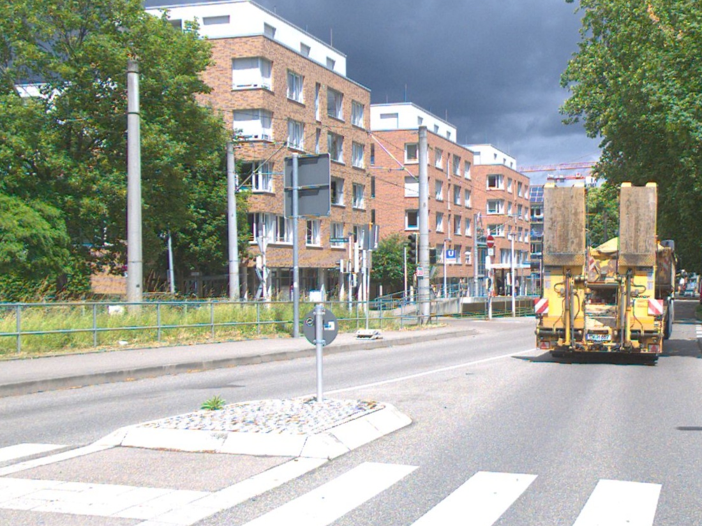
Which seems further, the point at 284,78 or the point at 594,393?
the point at 284,78

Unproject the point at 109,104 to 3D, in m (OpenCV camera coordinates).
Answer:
(-8.52, -5.33, 37.62)

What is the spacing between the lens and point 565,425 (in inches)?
452

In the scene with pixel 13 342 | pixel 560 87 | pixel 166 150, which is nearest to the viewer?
pixel 13 342

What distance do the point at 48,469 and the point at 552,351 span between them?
13523 millimetres

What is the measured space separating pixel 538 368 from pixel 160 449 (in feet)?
36.6

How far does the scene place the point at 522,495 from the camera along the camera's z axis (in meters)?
7.64

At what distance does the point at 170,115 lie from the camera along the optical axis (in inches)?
1559

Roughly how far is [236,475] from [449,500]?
1.87m

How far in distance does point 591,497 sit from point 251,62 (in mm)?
53406

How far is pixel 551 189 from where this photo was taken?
20.2 meters

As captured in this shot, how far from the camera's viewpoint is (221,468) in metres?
8.71

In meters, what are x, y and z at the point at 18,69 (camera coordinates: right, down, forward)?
(-11.19, -6.25, 36.26)

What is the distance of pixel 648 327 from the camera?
19.8 m

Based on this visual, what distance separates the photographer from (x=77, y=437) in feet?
35.0

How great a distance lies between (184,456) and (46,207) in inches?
1114

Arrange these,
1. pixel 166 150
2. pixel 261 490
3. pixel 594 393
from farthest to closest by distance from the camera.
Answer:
1. pixel 166 150
2. pixel 594 393
3. pixel 261 490

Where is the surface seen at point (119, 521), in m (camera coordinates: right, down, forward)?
(-1.51, 1.61, 6.87)

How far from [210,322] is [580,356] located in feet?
29.4

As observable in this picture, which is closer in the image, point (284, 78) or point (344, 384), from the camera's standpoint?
point (344, 384)

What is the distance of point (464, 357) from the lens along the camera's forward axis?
22335mm

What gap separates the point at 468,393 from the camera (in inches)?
588
